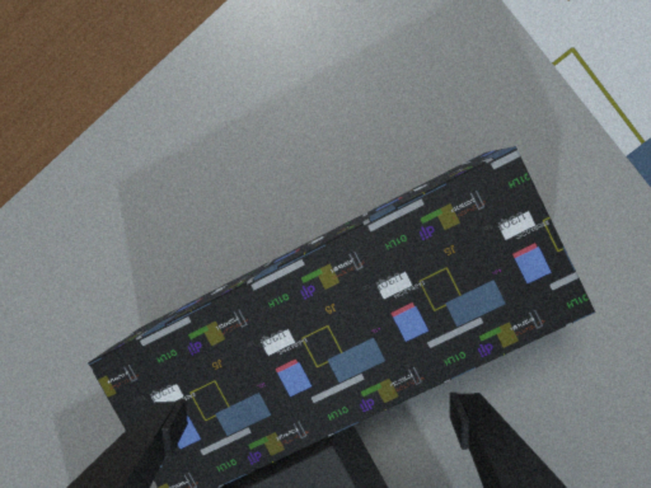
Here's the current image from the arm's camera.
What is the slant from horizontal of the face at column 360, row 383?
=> about 0°
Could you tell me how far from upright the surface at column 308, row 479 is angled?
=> about 90°
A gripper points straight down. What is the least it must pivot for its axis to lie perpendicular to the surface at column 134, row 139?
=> about 0°
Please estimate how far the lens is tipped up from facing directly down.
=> about 8°
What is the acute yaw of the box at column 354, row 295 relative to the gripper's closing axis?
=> about 25°
